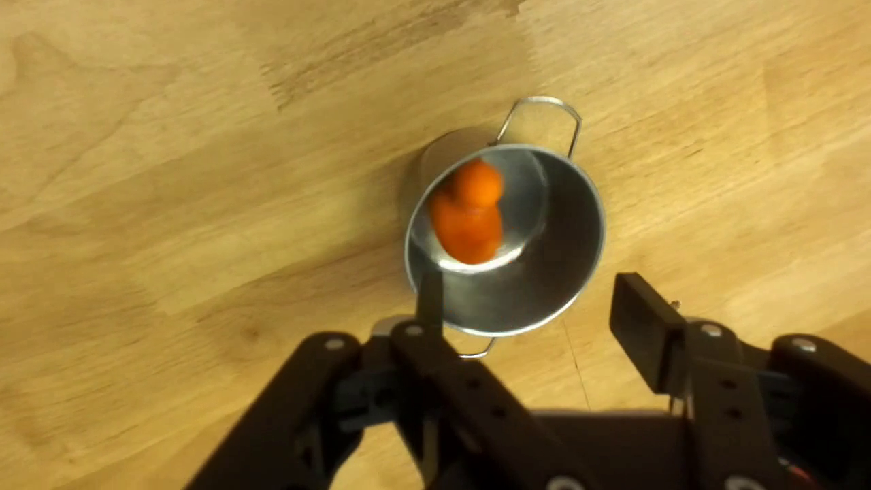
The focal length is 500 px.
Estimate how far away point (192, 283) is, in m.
0.277
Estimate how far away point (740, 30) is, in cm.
28.3
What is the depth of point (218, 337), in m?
0.294
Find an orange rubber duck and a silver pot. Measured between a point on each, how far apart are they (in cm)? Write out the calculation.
Orange rubber duck: at (464, 209), depth ~ 24.4 cm
Silver pot: at (509, 293), depth ~ 27.8 cm
Difference in the image plane ~ 5.2 cm
Depth difference = 27.8 - 24.4 = 3.4 cm
Total distance = sqrt(difference in the image plane**2 + depth difference**2) = sqrt(5.2**2 + 3.4**2) = 6.2 cm
